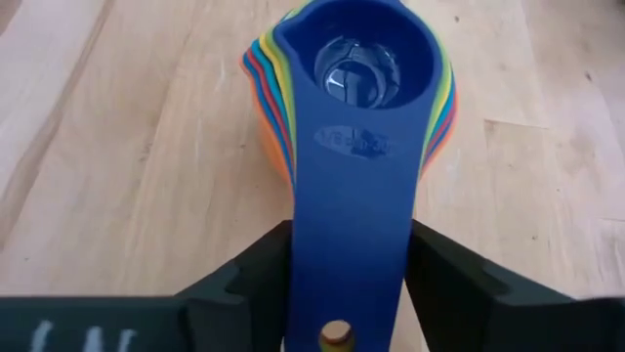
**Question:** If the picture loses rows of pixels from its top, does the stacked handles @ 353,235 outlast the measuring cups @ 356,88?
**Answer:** Yes

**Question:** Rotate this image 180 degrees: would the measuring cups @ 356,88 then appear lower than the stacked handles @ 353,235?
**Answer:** Yes

